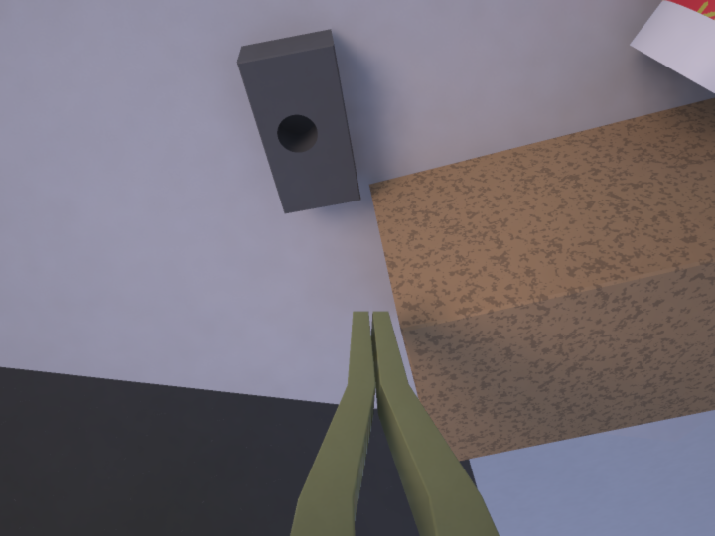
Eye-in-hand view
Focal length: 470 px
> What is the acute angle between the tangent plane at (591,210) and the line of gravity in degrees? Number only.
0
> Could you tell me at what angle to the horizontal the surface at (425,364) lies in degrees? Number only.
0
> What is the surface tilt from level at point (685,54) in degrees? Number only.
65
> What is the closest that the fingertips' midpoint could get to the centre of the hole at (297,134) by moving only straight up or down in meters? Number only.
0.03
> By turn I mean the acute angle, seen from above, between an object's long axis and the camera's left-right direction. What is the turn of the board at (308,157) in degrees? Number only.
81
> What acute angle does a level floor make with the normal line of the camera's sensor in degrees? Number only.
48
